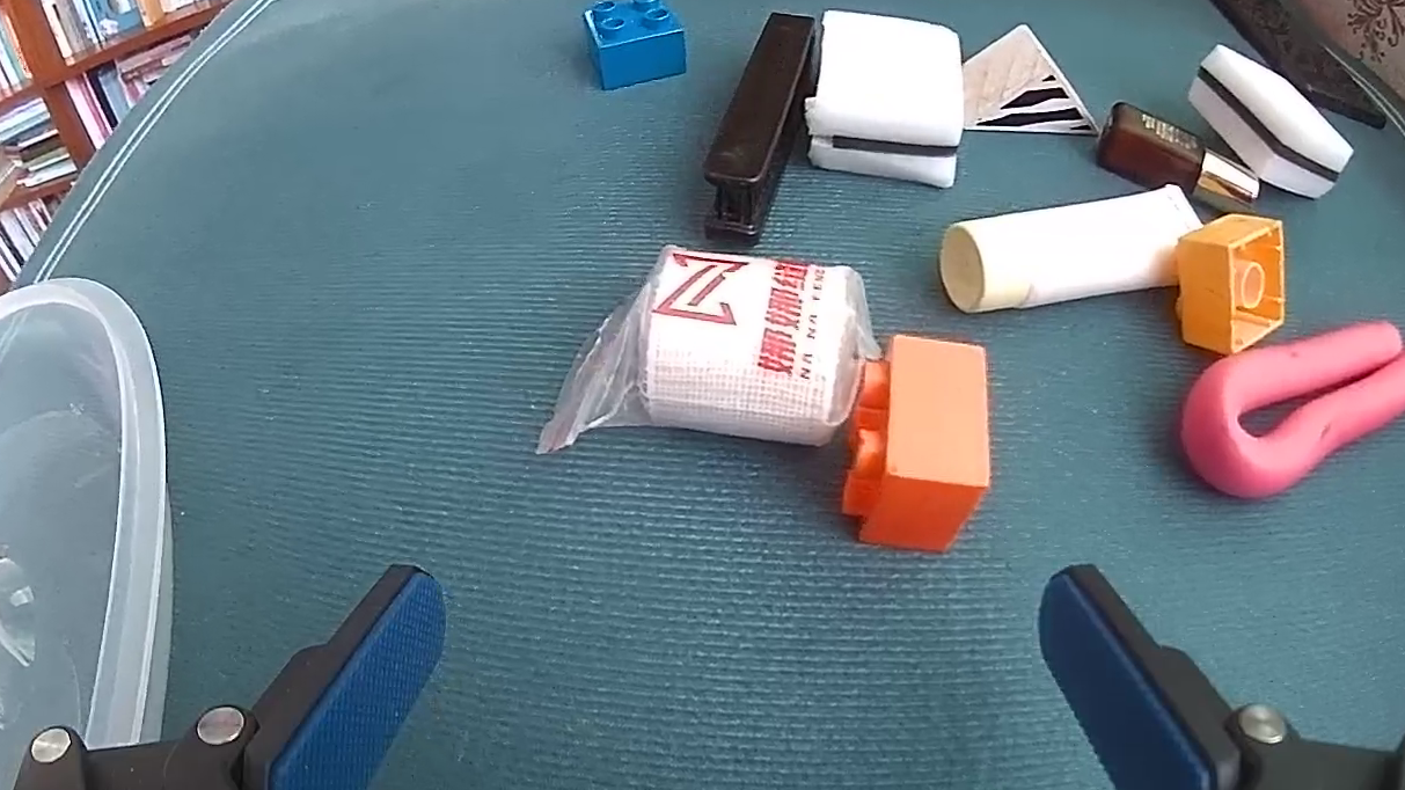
(1) Imagine wiping the image blank with a sideways stroke beginning at the left border. Does the orange brick @ (x=917, y=476) vanish ahead of the centre point?
Solution: no
(2) Which object has less sideways clearance from the picture's right border, the blue brick @ (x=635, y=37) or the orange brick @ (x=917, y=476)?
Solution: the orange brick
(3) In this frame rotated by 180 degrees, is the white roll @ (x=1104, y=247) to the right or left of the blue brick @ (x=635, y=37)?
Solution: left
(4) Which half of the picture (right or left) would you mask so that the white roll disappears?
Solution: right
(5) At a constant speed, which of the blue brick @ (x=635, y=37) or the orange brick @ (x=917, y=476) would the camera reach sooner if heading straight for it?
Solution: the orange brick
